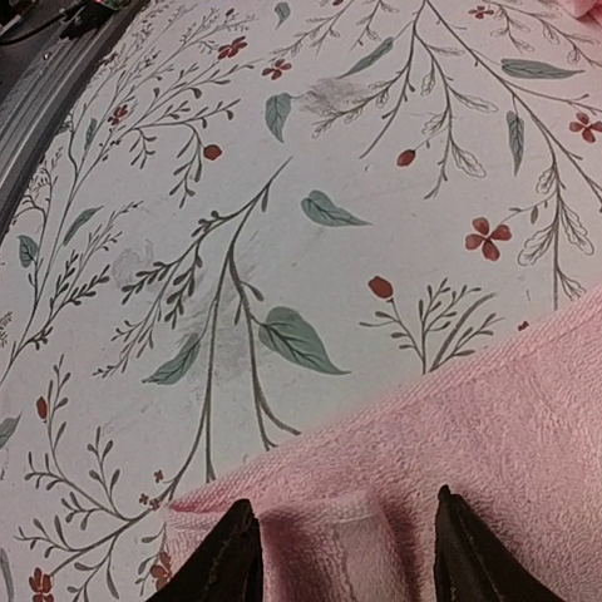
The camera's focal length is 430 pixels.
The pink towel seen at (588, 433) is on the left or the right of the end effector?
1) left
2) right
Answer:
2)
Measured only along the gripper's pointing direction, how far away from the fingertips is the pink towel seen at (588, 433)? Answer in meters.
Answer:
0.007 meters
